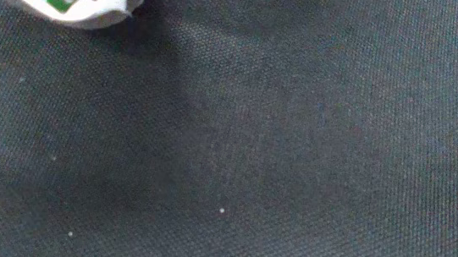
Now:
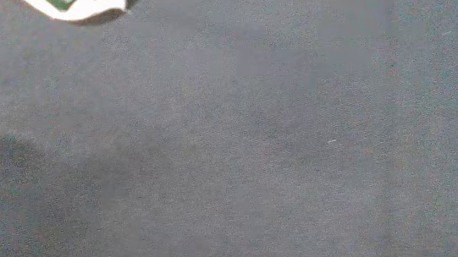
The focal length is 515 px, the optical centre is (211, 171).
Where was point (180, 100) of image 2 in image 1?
out of view
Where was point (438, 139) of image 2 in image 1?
out of view
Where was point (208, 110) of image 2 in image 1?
out of view
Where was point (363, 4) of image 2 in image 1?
out of view
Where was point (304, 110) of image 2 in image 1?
out of view
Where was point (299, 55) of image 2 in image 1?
out of view
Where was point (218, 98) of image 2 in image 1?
out of view
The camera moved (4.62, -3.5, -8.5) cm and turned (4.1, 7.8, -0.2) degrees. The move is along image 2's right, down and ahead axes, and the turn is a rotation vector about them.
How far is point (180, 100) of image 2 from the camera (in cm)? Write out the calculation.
In image 1: out of view, so can't triangulate
Depth by eye ~ 24.0 cm
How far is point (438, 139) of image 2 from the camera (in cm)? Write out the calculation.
In image 1: out of view, so can't triangulate
Depth by eye ~ 25.5 cm
